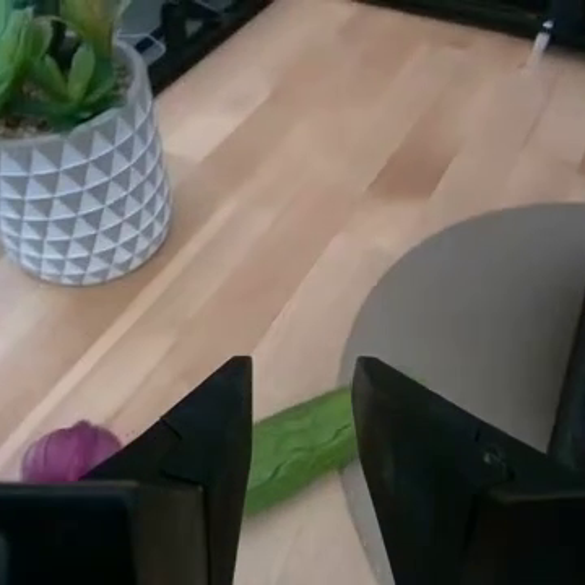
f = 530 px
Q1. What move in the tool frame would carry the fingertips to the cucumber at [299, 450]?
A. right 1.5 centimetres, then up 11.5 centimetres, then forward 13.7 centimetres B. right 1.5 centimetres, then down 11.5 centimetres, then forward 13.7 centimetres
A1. B. right 1.5 centimetres, then down 11.5 centimetres, then forward 13.7 centimetres

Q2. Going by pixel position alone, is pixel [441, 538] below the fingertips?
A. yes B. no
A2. A. yes

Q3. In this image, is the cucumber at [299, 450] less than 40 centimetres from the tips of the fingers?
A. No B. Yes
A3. B. Yes

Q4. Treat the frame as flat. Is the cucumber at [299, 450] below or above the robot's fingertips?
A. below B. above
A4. A. below

